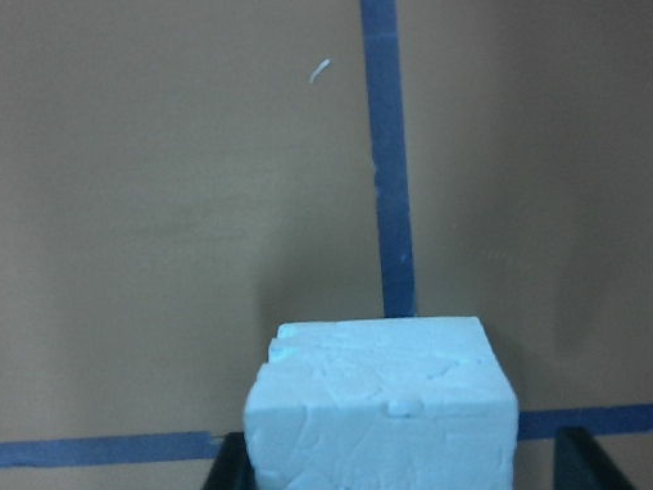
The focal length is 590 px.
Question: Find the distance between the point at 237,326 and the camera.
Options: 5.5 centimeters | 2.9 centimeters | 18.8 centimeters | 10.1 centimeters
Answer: 18.8 centimeters

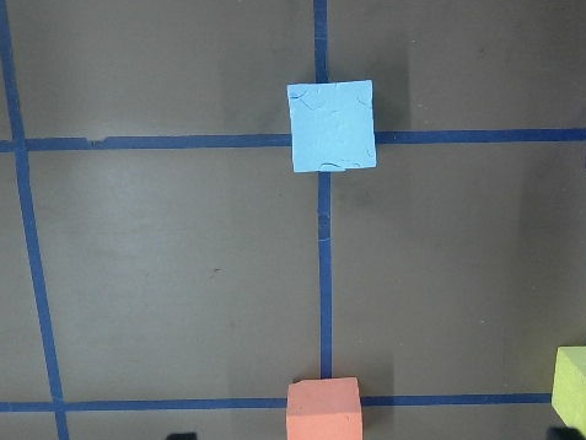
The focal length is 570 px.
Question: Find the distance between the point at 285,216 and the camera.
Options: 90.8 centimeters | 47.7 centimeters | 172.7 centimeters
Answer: 47.7 centimeters

